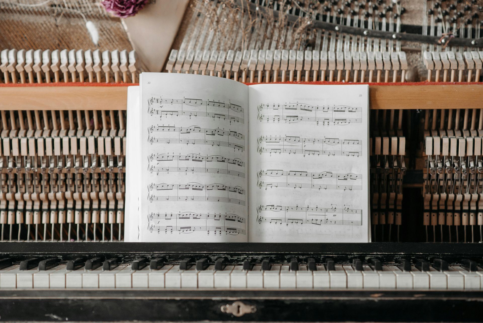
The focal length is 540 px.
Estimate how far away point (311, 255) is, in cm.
78.4
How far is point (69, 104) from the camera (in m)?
0.929
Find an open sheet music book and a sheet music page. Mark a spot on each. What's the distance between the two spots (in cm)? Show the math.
Open sheet music book: pixel (247, 162), depth ≈ 89.0 cm
Sheet music page: pixel (193, 158), depth ≈ 84.6 cm
Gap across the image ≈ 8.4 cm
Depth gap = 89.0 - 84.6 = 4.4 cm
Distance = √(gap across the image² + depth gap²) = √(8.4² + 4.4²) = 9.5 cm
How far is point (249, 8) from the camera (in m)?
1.031
